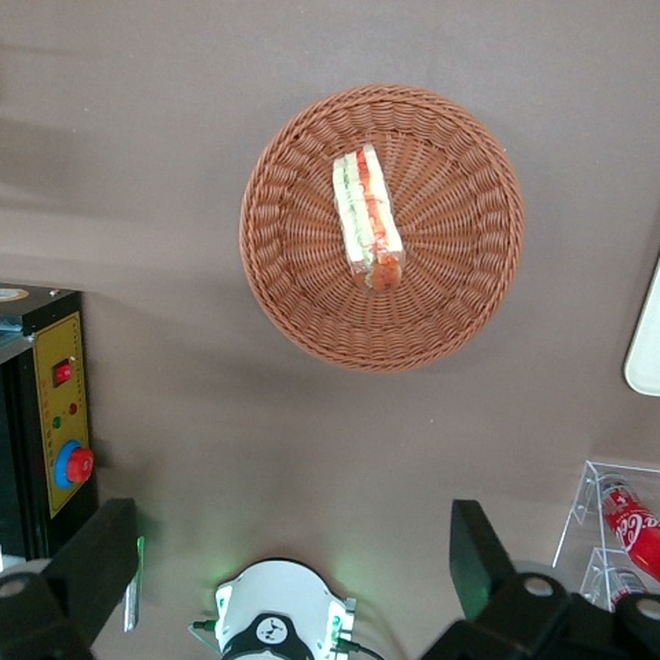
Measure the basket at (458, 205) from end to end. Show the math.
Real span ≈ 29.0 cm
Opposite edges: (382, 85), (382, 370)
Span in pixels = 370 - 85 = 285 px
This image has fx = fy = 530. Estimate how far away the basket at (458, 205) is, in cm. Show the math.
Distance from the camera = focal length * real span / span in pixels = 530 * 29.0 / 285 = 53.9 cm
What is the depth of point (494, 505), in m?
0.706
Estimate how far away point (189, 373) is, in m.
0.677
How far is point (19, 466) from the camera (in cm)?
58.1
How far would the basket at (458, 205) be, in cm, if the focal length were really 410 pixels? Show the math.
Distance from the camera = focal length * real span / span in pixels = 410 * 29.0 / 285 = 41.7 cm
